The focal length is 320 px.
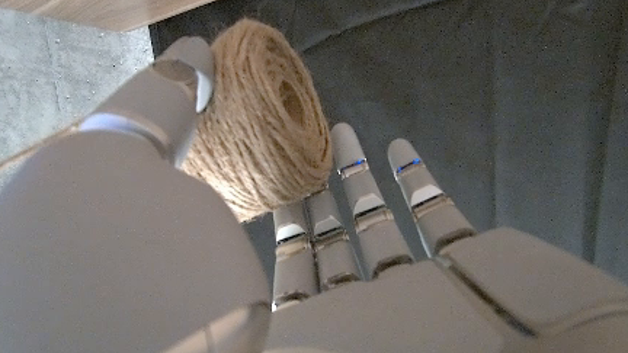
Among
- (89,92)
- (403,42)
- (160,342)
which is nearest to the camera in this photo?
(160,342)

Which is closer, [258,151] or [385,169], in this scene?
[258,151]

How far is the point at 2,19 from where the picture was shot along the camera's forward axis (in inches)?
22.46

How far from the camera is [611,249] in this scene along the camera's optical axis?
341 mm

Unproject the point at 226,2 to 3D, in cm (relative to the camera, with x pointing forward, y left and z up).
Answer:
(60.5, 16.1, 28.7)

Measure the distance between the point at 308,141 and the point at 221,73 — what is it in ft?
0.125

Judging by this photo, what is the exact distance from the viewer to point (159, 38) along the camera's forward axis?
73.6cm

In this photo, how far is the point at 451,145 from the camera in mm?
417

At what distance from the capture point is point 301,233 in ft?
0.431

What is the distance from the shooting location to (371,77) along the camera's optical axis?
466 millimetres

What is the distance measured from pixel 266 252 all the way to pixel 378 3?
0.435 m

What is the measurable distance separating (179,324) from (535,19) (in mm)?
433

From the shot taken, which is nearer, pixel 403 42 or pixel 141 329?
pixel 141 329

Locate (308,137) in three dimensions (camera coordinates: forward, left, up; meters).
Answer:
(0.123, 0.002, 0.013)

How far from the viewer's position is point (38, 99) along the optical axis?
611 millimetres

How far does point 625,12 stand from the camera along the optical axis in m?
0.322

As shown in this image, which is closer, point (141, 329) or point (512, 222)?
point (141, 329)

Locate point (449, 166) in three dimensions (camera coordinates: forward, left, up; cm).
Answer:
(42.0, -17.0, 1.0)

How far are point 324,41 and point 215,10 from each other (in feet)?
0.827

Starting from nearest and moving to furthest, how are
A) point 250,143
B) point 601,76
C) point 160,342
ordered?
point 160,342 < point 250,143 < point 601,76

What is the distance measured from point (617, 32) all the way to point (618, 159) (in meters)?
0.108

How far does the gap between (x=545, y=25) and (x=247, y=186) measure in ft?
1.238

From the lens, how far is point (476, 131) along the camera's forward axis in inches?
15.72
